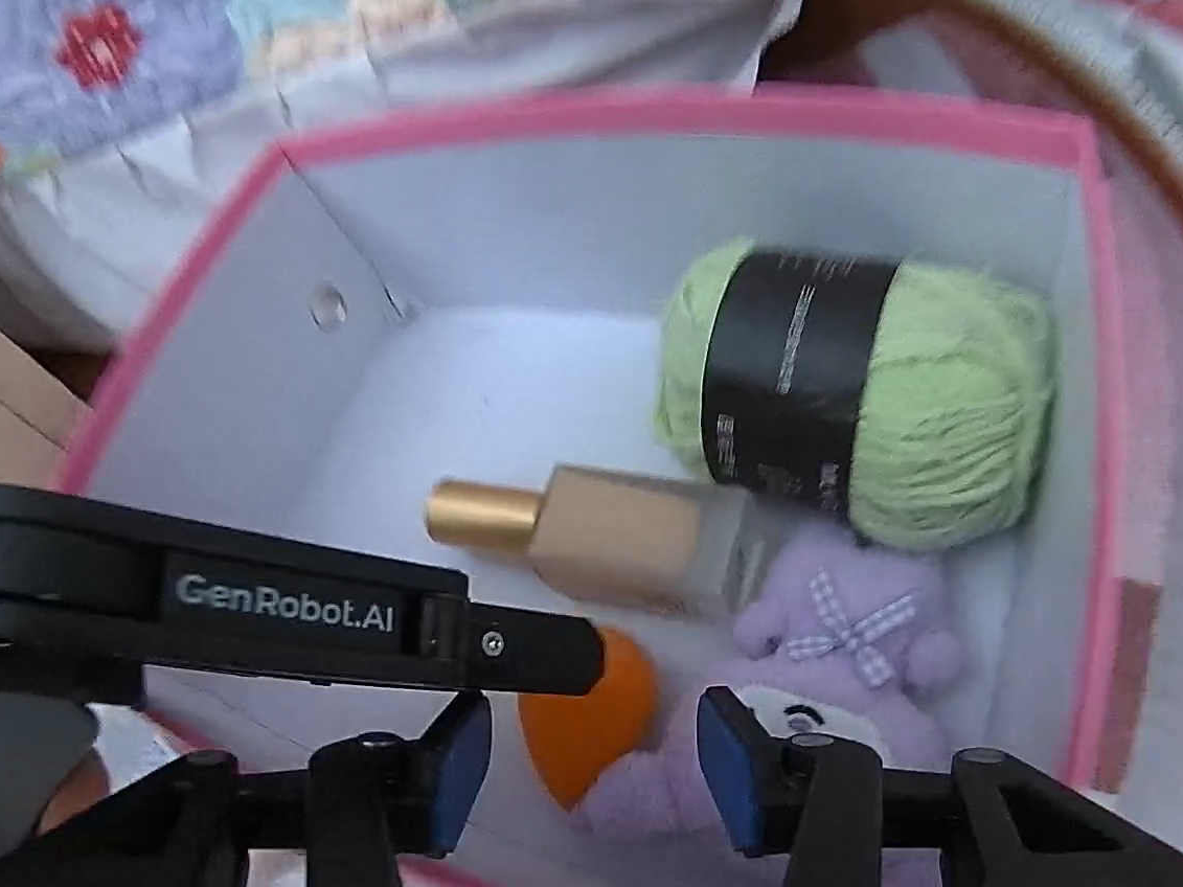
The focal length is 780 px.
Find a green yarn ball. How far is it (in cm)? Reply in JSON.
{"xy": [946, 405], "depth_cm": 17.5}
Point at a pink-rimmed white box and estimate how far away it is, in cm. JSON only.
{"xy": [810, 122], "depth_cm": 18.4}
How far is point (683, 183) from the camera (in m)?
0.223
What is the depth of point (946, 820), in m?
0.082
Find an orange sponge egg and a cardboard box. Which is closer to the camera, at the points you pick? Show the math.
Orange sponge egg: at (600, 729), depth ≈ 21.5 cm
Cardboard box: at (4, 426), depth ≈ 35.2 cm
Comparison: 21.5 < 35.2
Closer: orange sponge egg
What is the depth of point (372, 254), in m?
0.317
